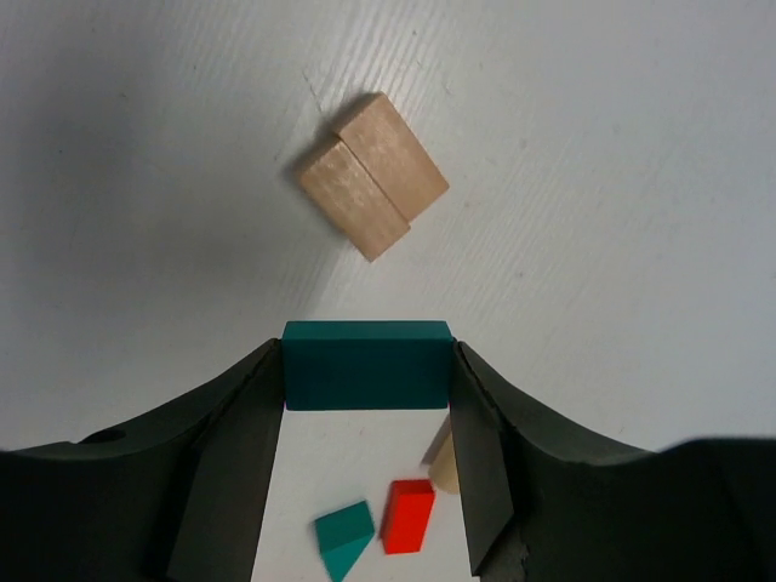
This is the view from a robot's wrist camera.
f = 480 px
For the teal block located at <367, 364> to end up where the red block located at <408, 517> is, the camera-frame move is 1.8 cm right, 11.8 cm down and 16.0 cm forward.
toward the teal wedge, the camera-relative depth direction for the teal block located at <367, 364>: farther
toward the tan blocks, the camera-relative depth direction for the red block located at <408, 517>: closer
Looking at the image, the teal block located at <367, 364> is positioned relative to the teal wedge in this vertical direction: up.
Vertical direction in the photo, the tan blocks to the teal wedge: down.
